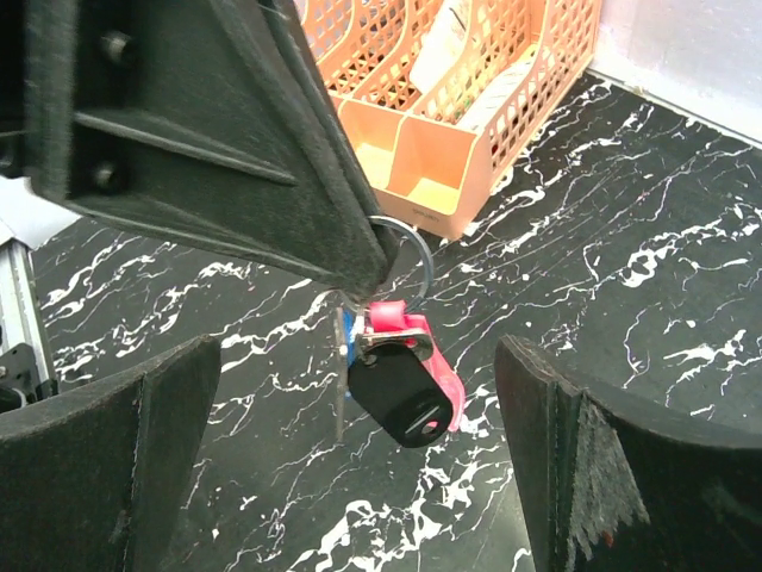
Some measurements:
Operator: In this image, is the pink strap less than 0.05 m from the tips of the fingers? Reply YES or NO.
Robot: YES
